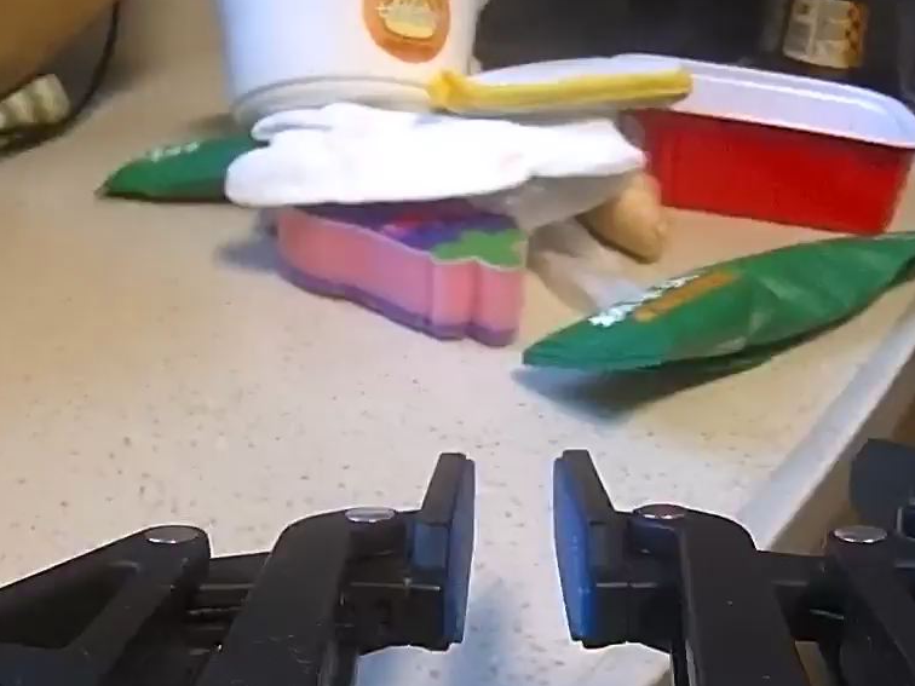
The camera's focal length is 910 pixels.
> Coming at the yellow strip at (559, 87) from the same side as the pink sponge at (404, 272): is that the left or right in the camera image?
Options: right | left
left
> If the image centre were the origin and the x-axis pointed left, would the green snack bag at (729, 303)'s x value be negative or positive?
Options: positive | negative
negative
